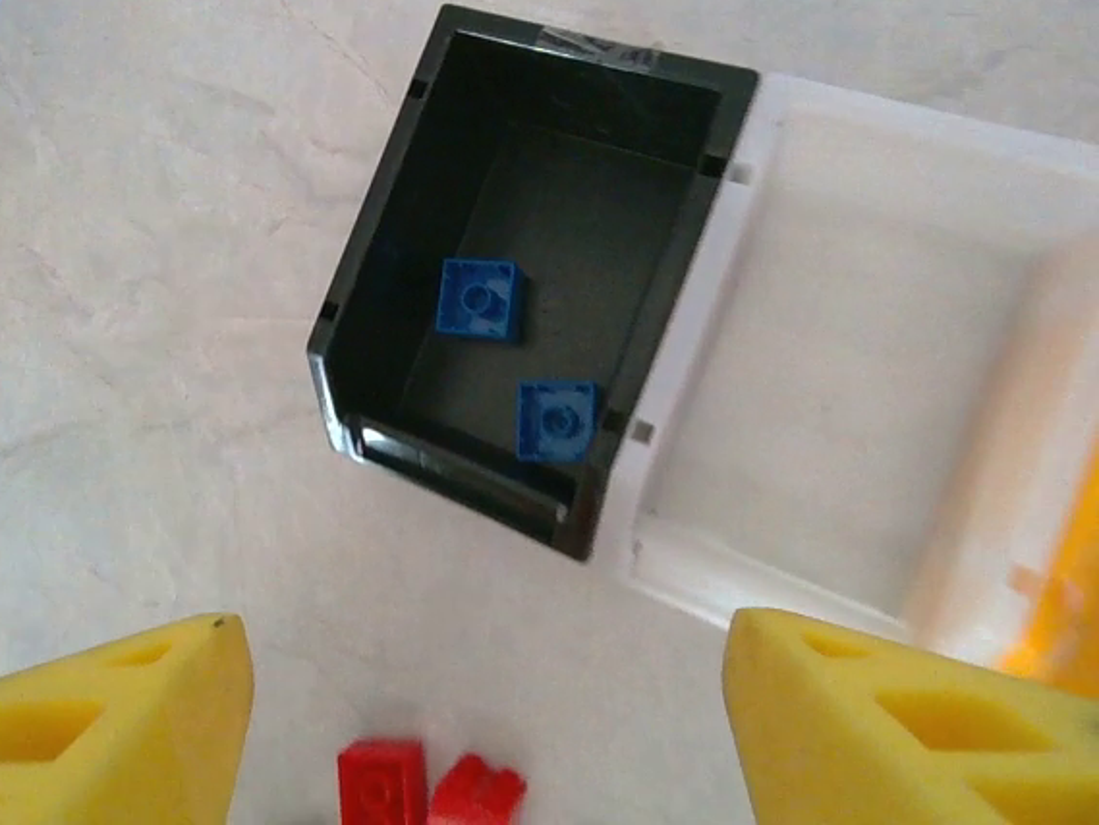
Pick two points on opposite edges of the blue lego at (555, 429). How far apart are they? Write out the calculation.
True size ≈ 3.3 cm
Endpoints: (555, 462), (557, 381)
Size in the image = sqrt((557 - 555)^2 + (462 - 381)^2) = 81 px
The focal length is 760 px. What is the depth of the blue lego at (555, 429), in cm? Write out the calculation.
Depth = focal length * true size / size in the image = 760 * 3.3 / 81 = 31.0 cm
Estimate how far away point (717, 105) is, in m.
0.258
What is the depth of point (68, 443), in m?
0.414
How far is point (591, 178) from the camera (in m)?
0.338
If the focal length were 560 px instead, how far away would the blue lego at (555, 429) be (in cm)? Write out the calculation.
Depth = focal length * true size / size in the image = 560 * 3.3 / 81 = 22.8 cm
